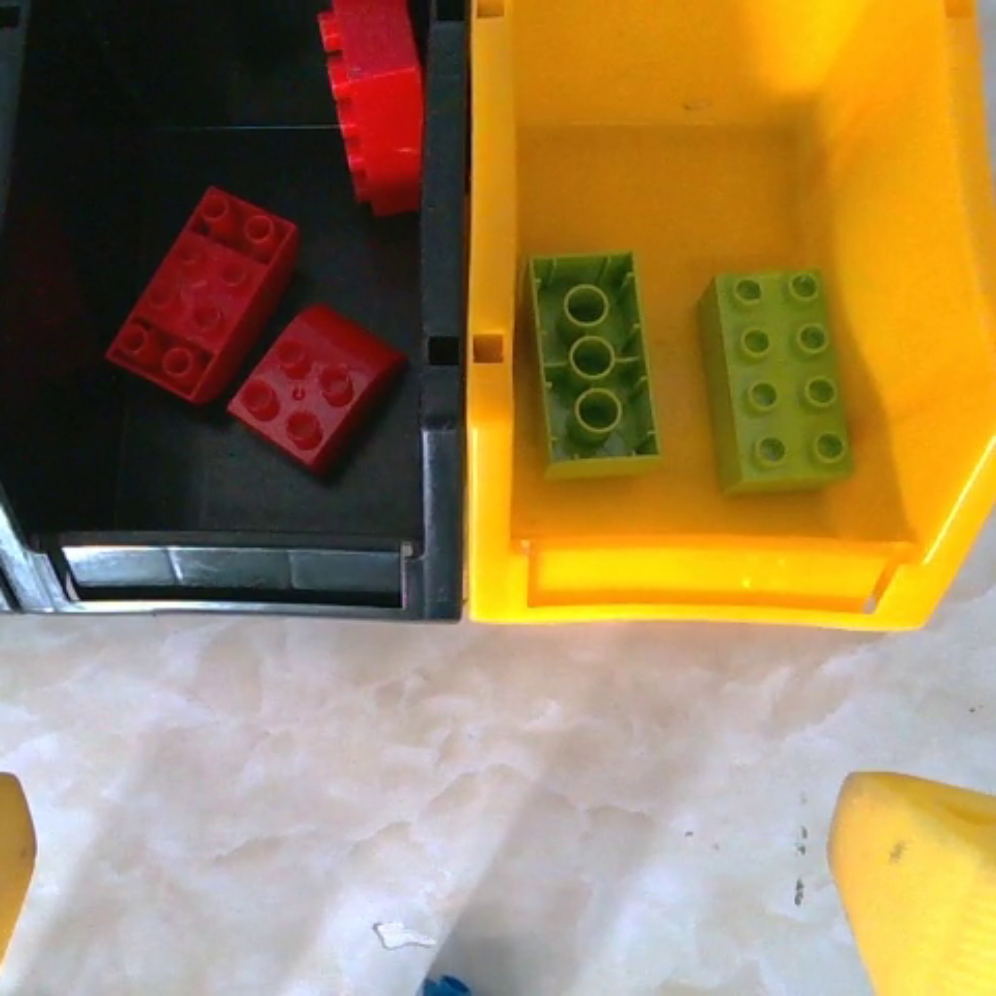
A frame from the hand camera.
Would a block dropped immediately to the image-left of the green brick located at (x=586, y=316) crowd the space between the green brick located at (x=586, y=316) and the lime green lego located at (x=770, y=364)?
A) no B) yes
Answer:
A)
Sweeping your eyes left to right across the picture, which one do you see second, the lime green lego located at (x=770, y=364) or the green brick located at (x=586, y=316)?
A) the green brick B) the lime green lego
Answer:
B)
